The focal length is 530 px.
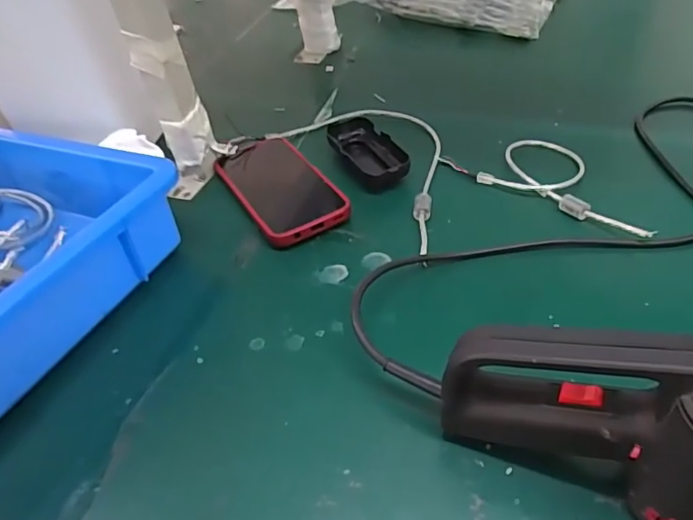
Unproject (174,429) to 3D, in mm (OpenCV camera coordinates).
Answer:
(-112, 112, 365)

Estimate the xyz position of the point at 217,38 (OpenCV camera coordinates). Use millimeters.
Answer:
(-195, -342, 847)

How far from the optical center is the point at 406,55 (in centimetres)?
75.4

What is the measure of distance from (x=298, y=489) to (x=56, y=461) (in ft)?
0.508

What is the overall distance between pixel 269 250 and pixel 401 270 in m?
0.124

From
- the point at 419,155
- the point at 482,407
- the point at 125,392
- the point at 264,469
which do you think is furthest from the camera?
the point at 419,155

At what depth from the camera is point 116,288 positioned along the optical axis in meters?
0.431

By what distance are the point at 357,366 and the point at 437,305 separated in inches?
3.55

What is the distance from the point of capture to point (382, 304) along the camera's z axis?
0.425 meters

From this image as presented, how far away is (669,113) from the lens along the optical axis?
22.65 inches

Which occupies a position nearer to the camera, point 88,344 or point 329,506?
point 329,506

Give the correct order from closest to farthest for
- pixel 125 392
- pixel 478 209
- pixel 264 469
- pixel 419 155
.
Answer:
pixel 264 469 → pixel 125 392 → pixel 478 209 → pixel 419 155

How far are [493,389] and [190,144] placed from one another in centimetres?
39.0

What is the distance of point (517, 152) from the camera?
0.531m

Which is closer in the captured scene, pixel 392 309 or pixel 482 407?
pixel 482 407

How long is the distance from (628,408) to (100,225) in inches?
14.28

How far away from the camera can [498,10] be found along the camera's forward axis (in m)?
0.756

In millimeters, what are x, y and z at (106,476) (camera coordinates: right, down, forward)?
(-147, 134, 346)

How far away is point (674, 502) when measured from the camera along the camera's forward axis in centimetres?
24.8

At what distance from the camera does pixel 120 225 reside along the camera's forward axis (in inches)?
16.04

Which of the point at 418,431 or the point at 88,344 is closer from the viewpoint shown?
the point at 418,431

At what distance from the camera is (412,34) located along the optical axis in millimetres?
793

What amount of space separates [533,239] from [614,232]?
69 mm
